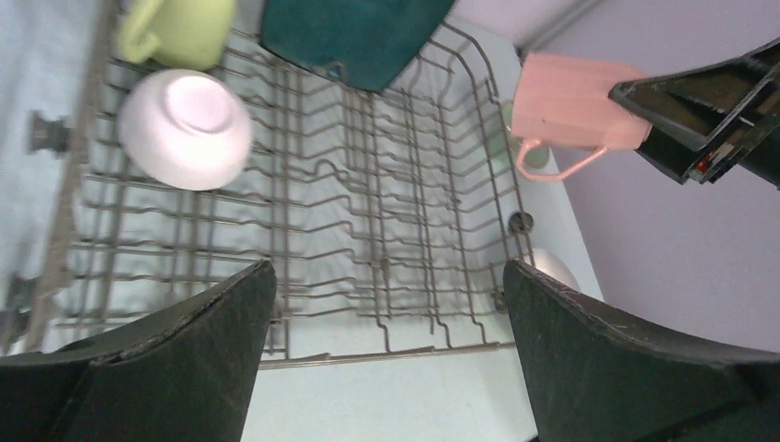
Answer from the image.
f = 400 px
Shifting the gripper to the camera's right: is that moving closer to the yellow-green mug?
no
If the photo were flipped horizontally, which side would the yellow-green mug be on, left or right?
right
